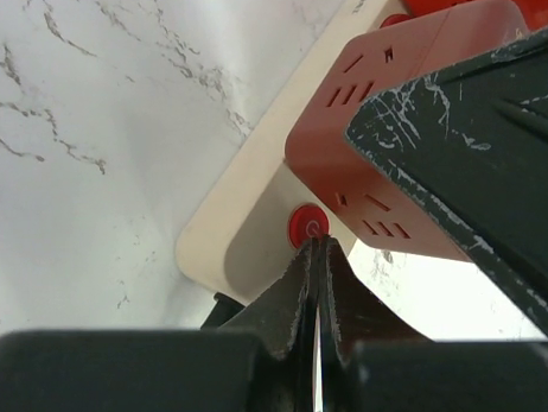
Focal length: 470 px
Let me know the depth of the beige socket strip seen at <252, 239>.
About 13.9 cm.
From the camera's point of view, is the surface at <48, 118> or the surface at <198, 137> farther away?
The surface at <198, 137> is the farther one.
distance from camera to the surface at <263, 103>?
17.6 cm or so.
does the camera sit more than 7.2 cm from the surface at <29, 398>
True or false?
False.
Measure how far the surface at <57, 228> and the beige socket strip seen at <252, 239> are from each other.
Straight line: 5.4 cm.
